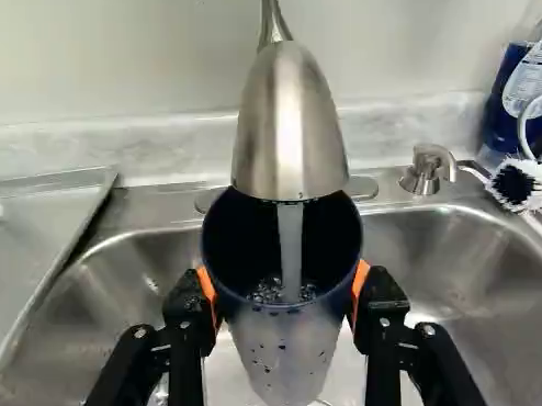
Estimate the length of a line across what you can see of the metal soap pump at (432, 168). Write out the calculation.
True size: about 7.3 cm
Edges: (420, 196), (442, 147)
Size in pixels = sqrt((442 - 420)^2 + (196 - 147)^2) = 54 px
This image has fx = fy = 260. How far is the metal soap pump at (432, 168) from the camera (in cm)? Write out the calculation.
Depth = focal length * true size / size in pixels = 260 * 7.3 / 54 = 35.1 cm
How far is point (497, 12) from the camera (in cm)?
35.0
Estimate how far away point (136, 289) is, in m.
0.364
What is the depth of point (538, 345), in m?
0.295
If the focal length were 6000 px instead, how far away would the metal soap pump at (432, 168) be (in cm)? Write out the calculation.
Depth = focal length * true size / size in pixels = 6000 * 7.3 / 54 = 811.1 cm
